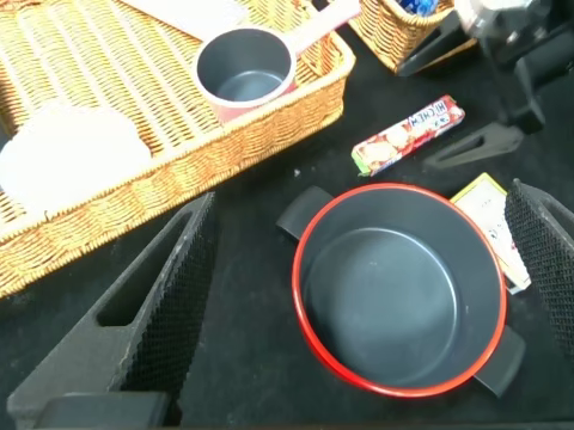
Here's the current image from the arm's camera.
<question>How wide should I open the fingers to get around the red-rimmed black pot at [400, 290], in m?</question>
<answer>0.143 m</answer>
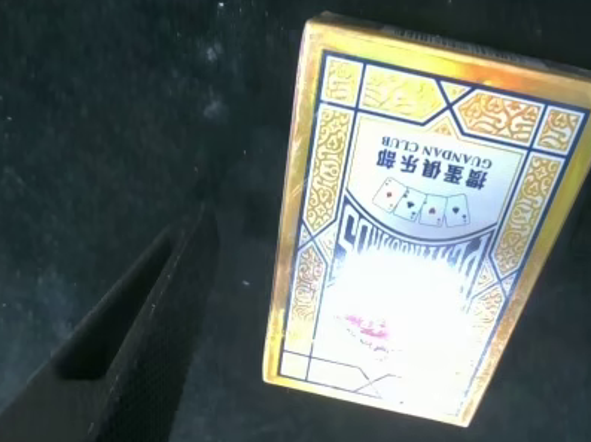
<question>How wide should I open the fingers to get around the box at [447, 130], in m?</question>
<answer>0.062 m</answer>
